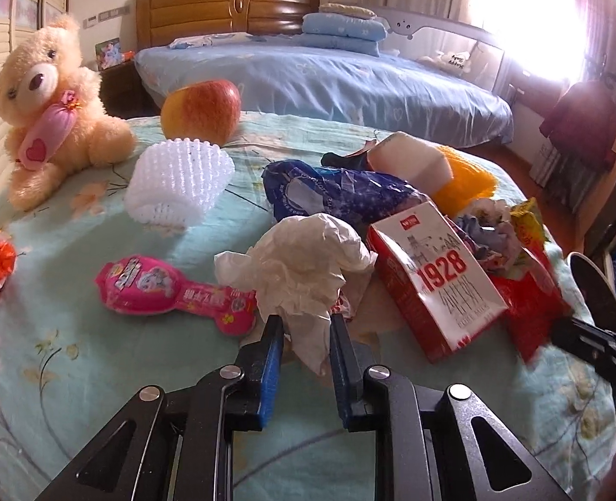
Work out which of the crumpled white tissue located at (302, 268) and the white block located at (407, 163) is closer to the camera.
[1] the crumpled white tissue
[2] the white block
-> 1
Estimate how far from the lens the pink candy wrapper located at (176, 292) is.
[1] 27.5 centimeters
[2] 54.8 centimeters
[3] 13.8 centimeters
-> 3
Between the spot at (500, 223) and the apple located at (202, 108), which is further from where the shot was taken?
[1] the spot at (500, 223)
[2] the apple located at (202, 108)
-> 2
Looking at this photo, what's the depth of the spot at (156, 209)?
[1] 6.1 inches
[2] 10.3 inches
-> 1
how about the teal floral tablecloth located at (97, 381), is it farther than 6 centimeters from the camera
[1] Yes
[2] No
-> 1
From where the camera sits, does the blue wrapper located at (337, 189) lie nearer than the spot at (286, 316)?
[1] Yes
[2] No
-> 2
